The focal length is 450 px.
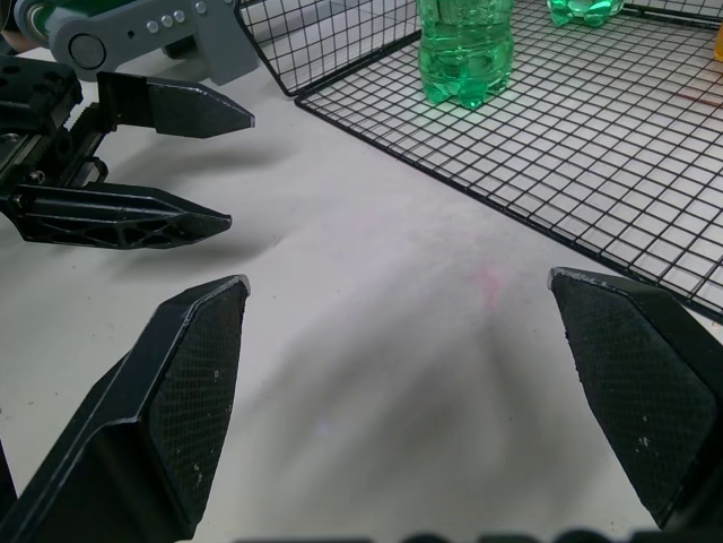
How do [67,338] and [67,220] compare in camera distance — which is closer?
[67,220]

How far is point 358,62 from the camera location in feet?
1.15

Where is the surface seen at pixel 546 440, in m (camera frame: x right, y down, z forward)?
(0.062, 0.055, 0.144)

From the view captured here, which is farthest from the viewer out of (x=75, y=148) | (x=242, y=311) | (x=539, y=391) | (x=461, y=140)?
(x=461, y=140)

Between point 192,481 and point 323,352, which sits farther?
point 323,352

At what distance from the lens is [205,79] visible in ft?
1.18

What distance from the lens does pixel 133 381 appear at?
0.204 ft

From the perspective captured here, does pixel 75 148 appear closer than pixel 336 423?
No

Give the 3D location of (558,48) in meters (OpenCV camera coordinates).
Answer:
(0.148, -0.162, 0.324)

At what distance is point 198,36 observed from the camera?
0.33 meters

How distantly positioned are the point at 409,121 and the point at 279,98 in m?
0.11

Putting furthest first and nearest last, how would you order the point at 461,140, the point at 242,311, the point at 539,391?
the point at 461,140
the point at 539,391
the point at 242,311

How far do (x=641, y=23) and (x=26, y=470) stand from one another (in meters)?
0.45

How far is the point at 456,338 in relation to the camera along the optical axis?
0.18 metres

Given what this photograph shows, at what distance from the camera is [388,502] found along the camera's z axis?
139mm

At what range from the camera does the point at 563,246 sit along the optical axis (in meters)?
0.20

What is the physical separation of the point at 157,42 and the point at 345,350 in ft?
0.89

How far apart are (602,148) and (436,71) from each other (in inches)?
4.32

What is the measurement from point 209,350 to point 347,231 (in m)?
0.15

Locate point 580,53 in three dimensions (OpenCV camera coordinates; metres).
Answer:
(0.159, -0.153, 0.314)

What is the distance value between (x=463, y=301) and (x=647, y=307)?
0.12 meters

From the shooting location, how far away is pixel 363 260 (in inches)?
8.31

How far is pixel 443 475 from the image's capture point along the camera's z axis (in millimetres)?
142
